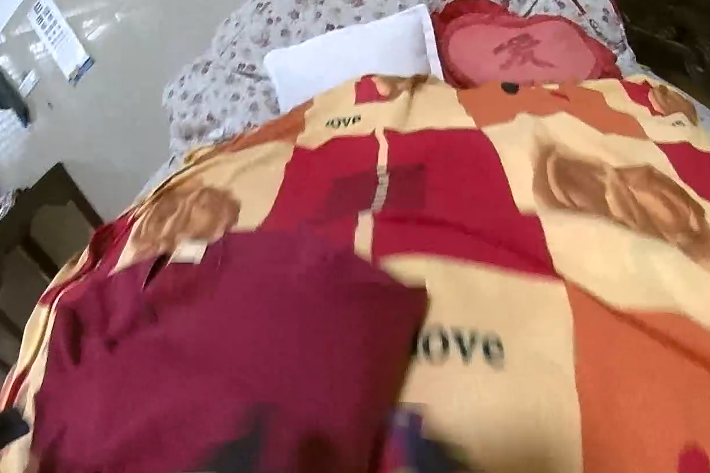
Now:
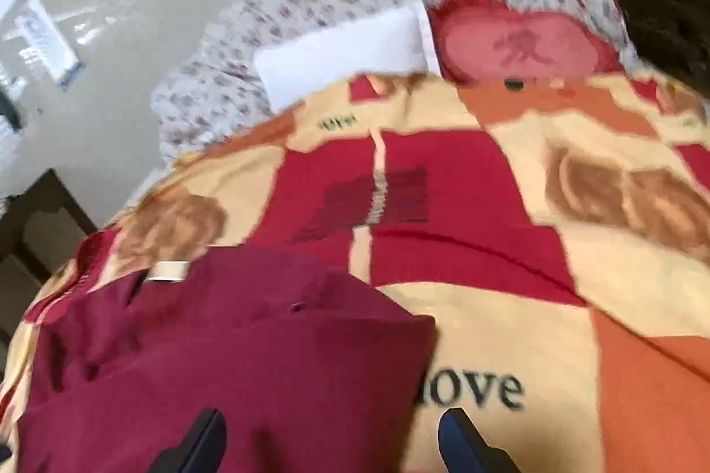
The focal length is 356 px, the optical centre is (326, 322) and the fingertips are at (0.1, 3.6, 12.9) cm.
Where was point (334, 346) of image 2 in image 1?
[338, 313]
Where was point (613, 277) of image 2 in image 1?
[591, 259]
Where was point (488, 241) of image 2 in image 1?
[478, 226]
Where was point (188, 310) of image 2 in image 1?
[206, 289]
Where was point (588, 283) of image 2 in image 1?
[567, 263]
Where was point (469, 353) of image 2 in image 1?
[457, 317]
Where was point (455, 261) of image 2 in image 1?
[447, 244]
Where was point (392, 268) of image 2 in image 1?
[391, 249]
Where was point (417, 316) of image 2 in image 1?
[411, 287]
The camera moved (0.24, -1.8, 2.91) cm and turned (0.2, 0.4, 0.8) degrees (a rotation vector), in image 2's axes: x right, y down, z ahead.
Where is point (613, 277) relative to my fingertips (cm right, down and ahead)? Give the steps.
Match in image 1: (591, 259)
Lens distortion: too large to triangulate
Depth ≈ 15.8 cm
Right of the camera ≈ 16.9 cm
Down from the camera ≈ -2.6 cm
Offset = (right, down, depth) − fingertips = (16.9, -2.6, 15.8) − (0.1, 3.6, 12.9) = (16.8, -6.2, 2.9) cm
Would the fingertips close on that exact spot? no
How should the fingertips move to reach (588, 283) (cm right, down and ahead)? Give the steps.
Match in image 1: (567, 263)
Lens distortion: too large to triangulate
Depth ≈ 16.2 cm
Right of the camera ≈ 15.0 cm
Down from the camera ≈ -2.2 cm
Offset = (right, down, depth) − fingertips = (15.0, -2.2, 16.2) − (0.1, 3.6, 12.9) = (14.9, -5.8, 3.3) cm
Would the fingertips close on that exact spot? no
